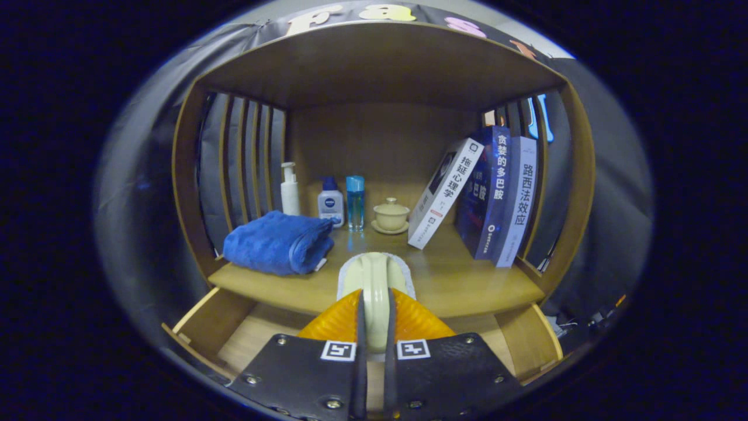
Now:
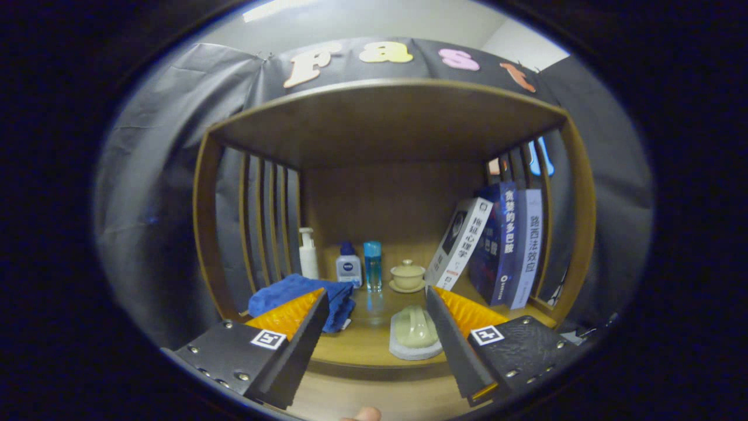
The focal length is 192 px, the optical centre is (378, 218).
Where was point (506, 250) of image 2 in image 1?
[495, 196]
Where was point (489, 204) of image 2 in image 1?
[481, 146]
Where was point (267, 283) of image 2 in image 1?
[246, 222]
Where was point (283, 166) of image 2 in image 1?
[269, 106]
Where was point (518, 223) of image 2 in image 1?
[510, 169]
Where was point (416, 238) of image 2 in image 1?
[403, 179]
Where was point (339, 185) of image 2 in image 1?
[327, 123]
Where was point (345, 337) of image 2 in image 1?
[317, 280]
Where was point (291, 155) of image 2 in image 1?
[279, 95]
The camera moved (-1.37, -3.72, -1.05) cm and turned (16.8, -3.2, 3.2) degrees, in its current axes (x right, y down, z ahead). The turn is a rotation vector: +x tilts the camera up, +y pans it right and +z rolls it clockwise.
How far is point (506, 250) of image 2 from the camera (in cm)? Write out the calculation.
In image 1: (495, 196)
Lens distortion: too large to triangulate
Depth ≈ 27.4 cm
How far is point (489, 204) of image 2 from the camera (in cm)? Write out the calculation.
In image 1: (481, 146)
Lens distortion: too large to triangulate
Depth ≈ 31.0 cm
